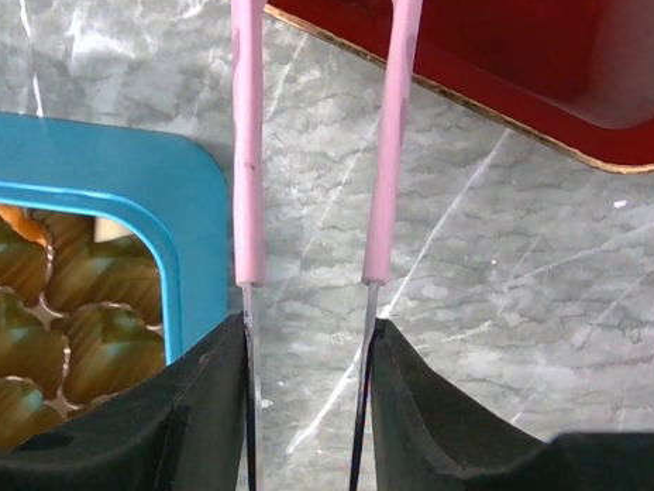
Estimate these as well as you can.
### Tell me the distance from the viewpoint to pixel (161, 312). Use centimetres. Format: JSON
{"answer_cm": 20.5}

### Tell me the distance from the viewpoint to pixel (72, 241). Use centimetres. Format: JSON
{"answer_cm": 21.2}

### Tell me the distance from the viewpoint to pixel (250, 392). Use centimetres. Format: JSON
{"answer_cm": 13.2}

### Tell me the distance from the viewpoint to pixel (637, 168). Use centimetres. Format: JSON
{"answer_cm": 18.4}

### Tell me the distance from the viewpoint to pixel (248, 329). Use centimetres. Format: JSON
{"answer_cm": 13.3}

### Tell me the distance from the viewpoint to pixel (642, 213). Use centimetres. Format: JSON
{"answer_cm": 21.4}

